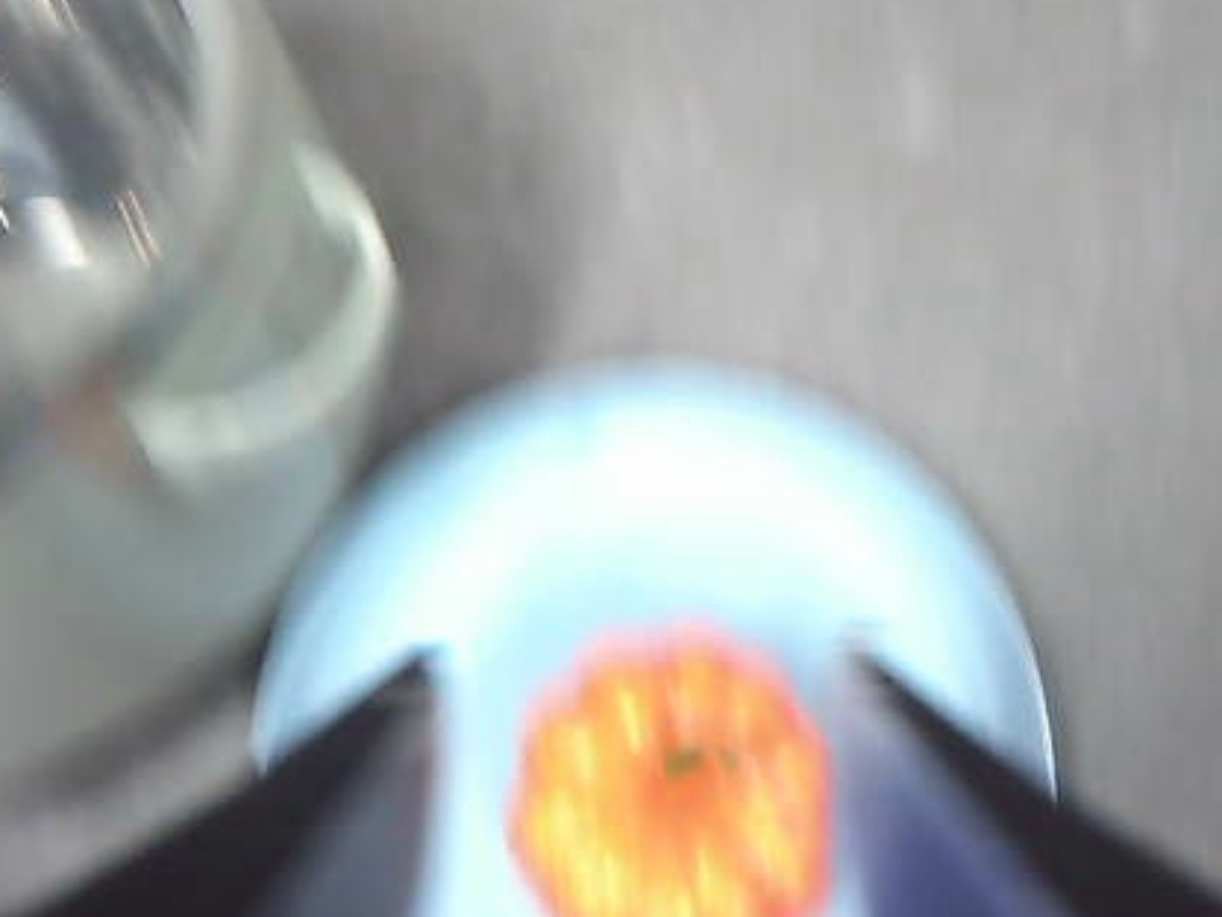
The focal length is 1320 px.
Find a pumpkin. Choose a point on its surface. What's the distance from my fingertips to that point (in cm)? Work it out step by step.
Where the fingertips would meet: pixel (642, 678), depth ~ 13.4 cm
Pumpkin: pixel (677, 806), depth ~ 29.3 cm
Ahead = object depth - fingertip depth = 29.3 - 13.4 = 15.9 cm
Right of the fingertips ~ 0.8 cm
Down from the fingertips ~ 5.9 cm
Distance = sqrt(ahead**2 + right**2 + down**2) = sqrt(15.9**2 + 0.8**2 + 5.9**2) = 17.0 cm
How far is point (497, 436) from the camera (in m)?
0.38
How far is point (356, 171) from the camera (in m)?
0.46
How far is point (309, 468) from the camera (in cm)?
33.3
